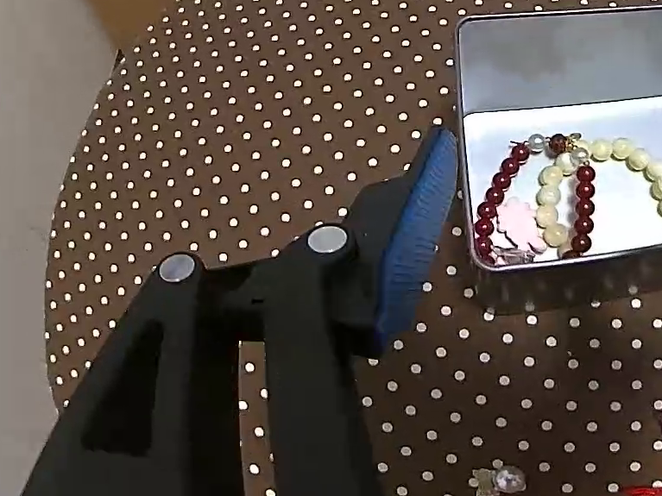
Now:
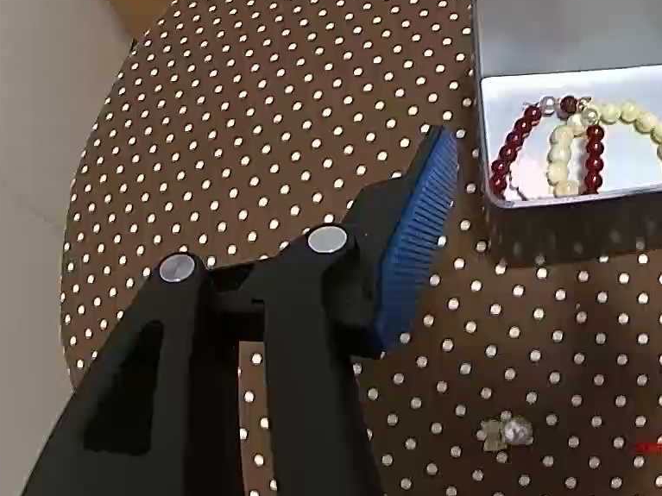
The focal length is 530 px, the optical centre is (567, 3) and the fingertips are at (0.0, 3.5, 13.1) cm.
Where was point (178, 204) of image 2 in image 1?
[168, 212]
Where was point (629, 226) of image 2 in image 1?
[622, 270]
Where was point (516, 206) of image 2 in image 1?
[501, 260]
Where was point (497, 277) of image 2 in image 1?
[485, 324]
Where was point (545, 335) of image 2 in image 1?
[537, 382]
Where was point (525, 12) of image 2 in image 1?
[511, 47]
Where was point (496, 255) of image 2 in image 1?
[484, 302]
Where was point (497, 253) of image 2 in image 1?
[485, 299]
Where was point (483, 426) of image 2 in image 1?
[476, 474]
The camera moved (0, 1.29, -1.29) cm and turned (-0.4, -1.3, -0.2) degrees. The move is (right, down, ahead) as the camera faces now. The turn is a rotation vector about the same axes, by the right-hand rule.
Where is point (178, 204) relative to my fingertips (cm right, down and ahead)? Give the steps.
Match in image 1: (168, 212)
Lens distortion: too large to triangulate
Depth ~ 18.2 cm
Right of the camera ~ -18.0 cm
Down from the camera ~ 9.3 cm
From the fingertips = (right, down, depth) - fingertips = (-18.0, 9.3, 18.2) - (0.0, 3.5, 13.1) = (-18.0, 5.8, 5.1) cm
Between the fingers? no
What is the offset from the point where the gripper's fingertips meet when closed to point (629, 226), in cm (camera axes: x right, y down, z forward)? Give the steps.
Match in image 1: (622, 270)
Lens distortion: too large to triangulate
Depth ~ 17.2 cm
Right of the camera ~ 2.2 cm
Down from the camera ~ 7.8 cm
From the fingertips = (right, down, depth) - fingertips = (2.2, 7.8, 17.2) - (0.0, 3.5, 13.1) = (2.2, 4.3, 4.1) cm
Between the fingers? no
